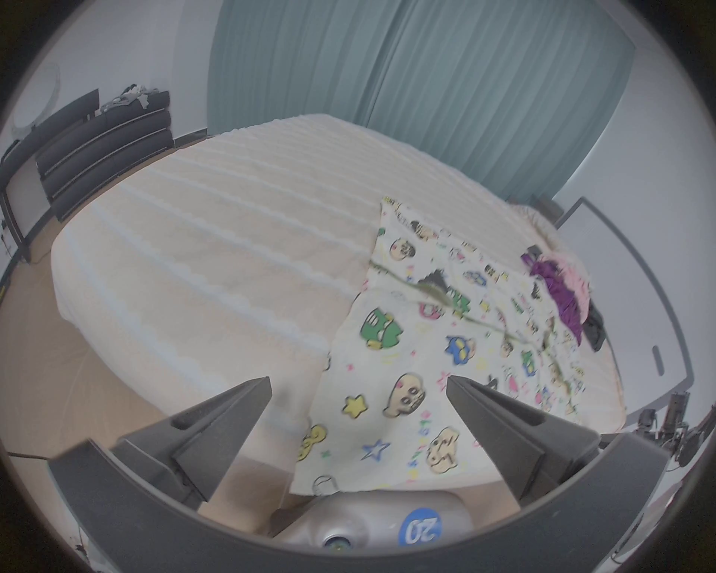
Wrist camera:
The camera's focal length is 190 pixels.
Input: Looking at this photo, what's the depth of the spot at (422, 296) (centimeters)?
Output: 26.2 centimeters
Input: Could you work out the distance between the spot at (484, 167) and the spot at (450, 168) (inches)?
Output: 19.0 inches
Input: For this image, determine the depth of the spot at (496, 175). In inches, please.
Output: 47.2 inches
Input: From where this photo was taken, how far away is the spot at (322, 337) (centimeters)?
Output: 18.8 centimeters
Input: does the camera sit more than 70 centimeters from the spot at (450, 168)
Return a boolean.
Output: true
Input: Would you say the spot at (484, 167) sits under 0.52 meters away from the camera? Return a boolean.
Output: false
